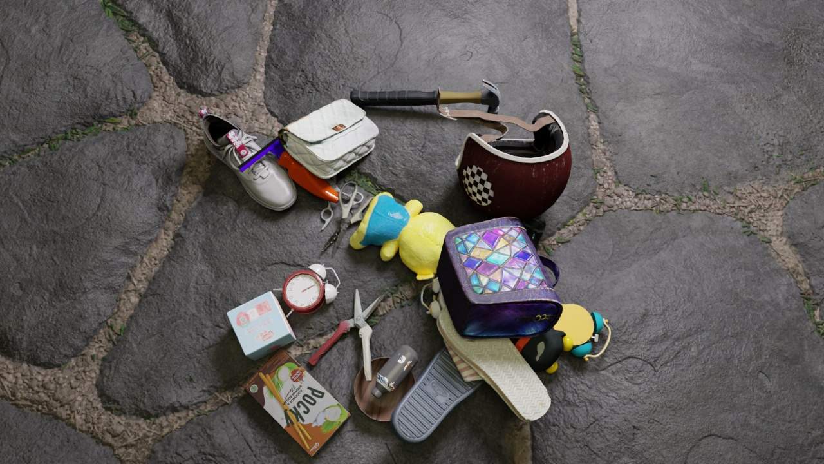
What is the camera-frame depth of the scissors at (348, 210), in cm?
124.6
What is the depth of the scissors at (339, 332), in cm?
116.1
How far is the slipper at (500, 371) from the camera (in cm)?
110.8
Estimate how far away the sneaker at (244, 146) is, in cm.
123.1
